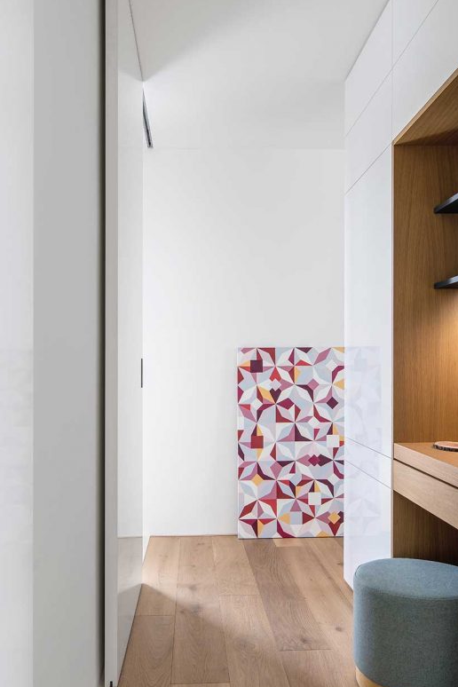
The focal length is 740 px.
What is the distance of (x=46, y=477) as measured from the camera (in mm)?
1532

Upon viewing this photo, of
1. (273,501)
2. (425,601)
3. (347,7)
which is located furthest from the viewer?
(273,501)

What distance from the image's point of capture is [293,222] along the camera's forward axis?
16.7 ft

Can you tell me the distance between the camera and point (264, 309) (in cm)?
506

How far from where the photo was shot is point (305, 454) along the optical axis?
4.91 m

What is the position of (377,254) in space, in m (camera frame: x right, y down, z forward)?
(0.65, -0.39, 3.17)

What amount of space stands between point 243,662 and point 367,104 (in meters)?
2.43

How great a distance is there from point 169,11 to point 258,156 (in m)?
2.00

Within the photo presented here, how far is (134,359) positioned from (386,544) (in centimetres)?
133

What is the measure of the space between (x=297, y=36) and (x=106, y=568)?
7.99ft

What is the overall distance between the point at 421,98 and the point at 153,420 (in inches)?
120

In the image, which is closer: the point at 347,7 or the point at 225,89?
the point at 347,7

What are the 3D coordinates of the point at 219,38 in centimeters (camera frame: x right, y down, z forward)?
(-4, -142, 341)

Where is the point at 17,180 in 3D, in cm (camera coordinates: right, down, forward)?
(-32, -25, 113)

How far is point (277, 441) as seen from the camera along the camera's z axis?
4.93 m

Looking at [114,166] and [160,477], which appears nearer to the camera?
[114,166]

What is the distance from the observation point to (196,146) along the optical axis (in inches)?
198

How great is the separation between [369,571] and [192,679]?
72 centimetres

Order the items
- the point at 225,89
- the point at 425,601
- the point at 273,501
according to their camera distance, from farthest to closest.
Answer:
the point at 273,501
the point at 225,89
the point at 425,601

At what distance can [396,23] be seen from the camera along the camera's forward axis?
113 inches

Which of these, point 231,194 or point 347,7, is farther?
point 231,194

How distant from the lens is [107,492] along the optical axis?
245 centimetres

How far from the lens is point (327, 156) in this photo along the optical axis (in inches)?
202
